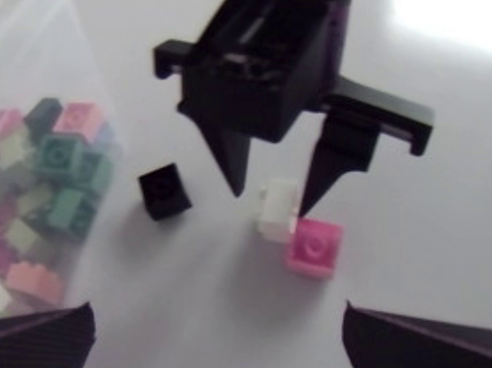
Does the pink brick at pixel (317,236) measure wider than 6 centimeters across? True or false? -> False
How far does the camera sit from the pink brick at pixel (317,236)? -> 25.1 centimeters
